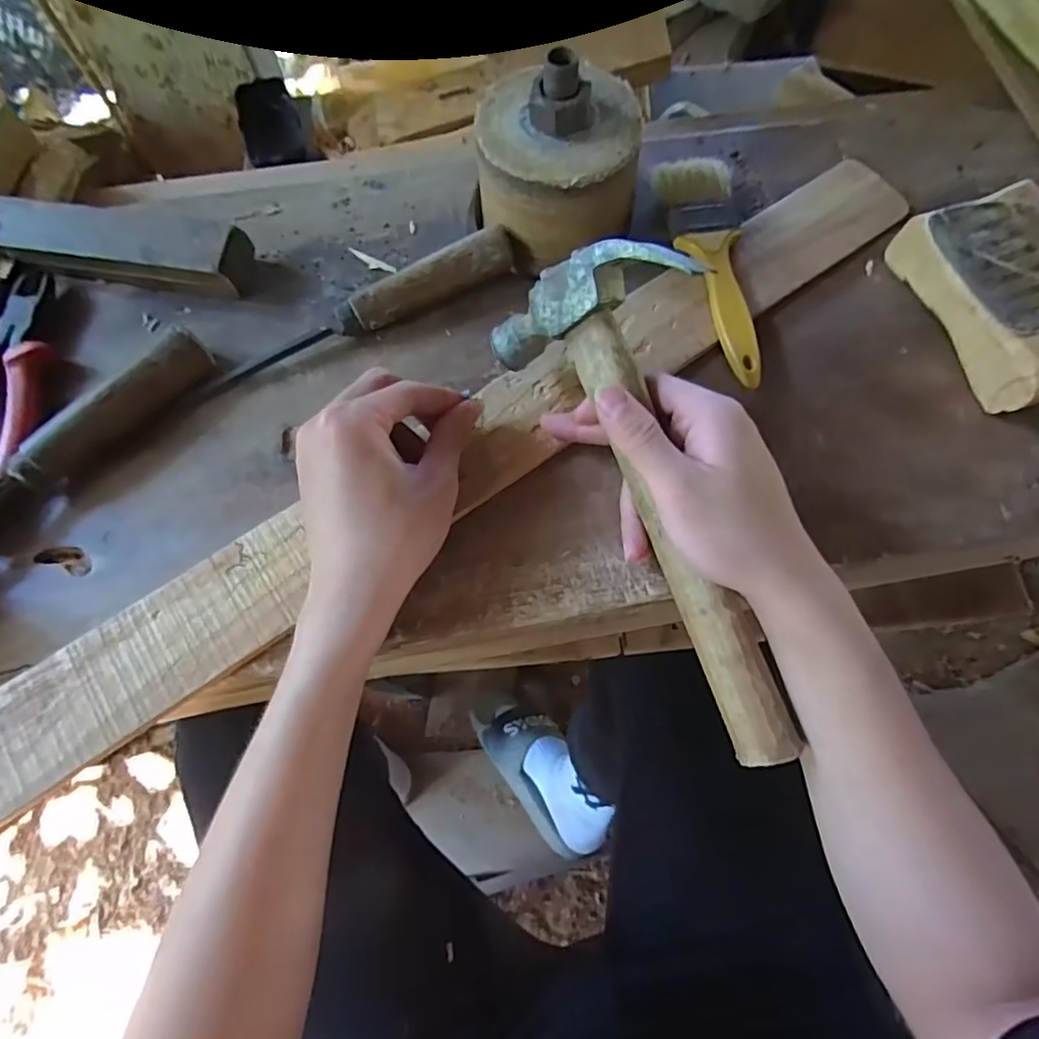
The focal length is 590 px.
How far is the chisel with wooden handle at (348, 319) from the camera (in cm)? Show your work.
Edge pixels: (210, 383), (512, 242)
Physical size parallel to the image plane ~ 21.2 cm
Size in the image = sqrt((512 - 210)**2 + (383 - 242)**2) = 333 px
Distance = focal length * physical size / size in the image = 590 * 21.2 / 333 = 37.6 cm
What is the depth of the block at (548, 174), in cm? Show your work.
Edge pixels: (556, 46), (556, 264)
Physical size parallel to the image plane ~ 13.6 cm
Size in the image = 264 - 46 = 218 px
Distance = focal length * physical size / size in the image = 590 * 13.6 / 218 = 36.8 cm
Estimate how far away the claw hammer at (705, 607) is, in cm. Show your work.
Edge pixels: (637, 241), (742, 766)
Physical size parallel to the image plane ~ 28.0 cm
Size in the image = sqrt((742 - 637)**2 + (766 - 241)**2) = 535 px
Distance = focal length * physical size / size in the image = 590 * 28.0 / 535 = 30.9 cm
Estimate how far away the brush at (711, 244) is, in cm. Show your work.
Edge pixels: (670, 161), (758, 386)
Physical size parallel to the image plane ~ 15.8 cm
Size in the image = sqrt((758 - 670)**2 + (386 - 161)**2) = 242 px
Distance = focal length * physical size / size in the image = 590 * 15.8 / 242 = 38.5 cm
